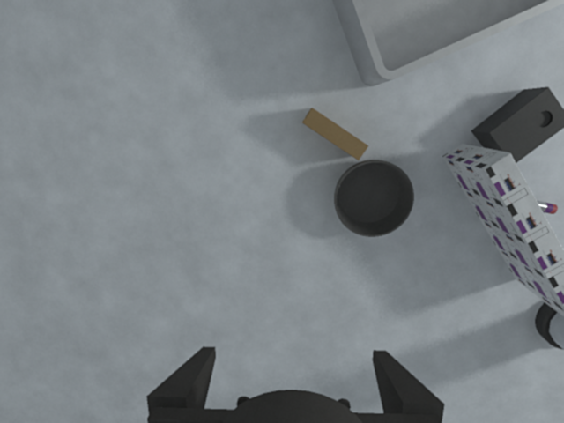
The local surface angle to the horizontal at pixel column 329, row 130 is 0°.
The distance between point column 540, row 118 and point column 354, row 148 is 22.6 cm.
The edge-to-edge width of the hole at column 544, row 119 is 1.9 cm.
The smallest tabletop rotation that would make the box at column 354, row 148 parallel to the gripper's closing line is 33°.
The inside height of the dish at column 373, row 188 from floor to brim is 3.6 cm.
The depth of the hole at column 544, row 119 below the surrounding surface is 0.5 cm.
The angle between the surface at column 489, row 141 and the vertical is 1°.
